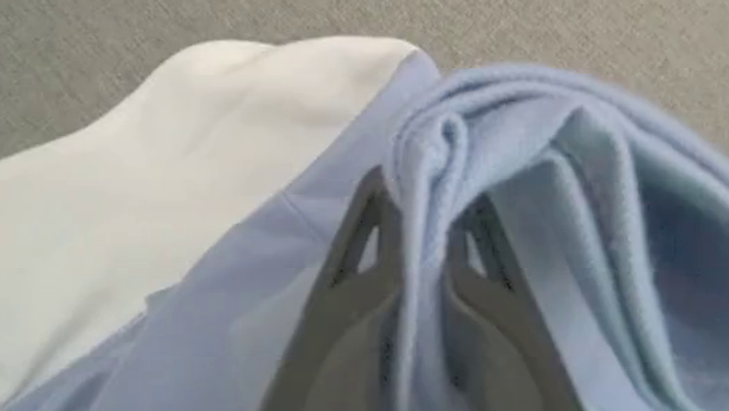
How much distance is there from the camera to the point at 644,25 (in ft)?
0.976

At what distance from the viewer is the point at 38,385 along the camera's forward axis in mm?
223

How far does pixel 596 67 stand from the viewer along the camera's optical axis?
28.5 centimetres

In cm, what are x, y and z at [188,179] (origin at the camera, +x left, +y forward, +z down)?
(6.1, 24.6, -0.9)

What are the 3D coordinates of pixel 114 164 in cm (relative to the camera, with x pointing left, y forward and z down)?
(8.7, 24.4, -1.5)

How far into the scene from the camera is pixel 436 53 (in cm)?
27.5

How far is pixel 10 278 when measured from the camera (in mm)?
229

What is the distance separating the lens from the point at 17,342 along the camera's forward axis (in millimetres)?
225

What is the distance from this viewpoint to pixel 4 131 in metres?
0.248

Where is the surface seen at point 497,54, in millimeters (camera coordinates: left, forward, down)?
(-55, 272, -61)

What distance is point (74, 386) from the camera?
0.216 meters

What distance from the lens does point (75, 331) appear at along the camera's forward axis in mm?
227
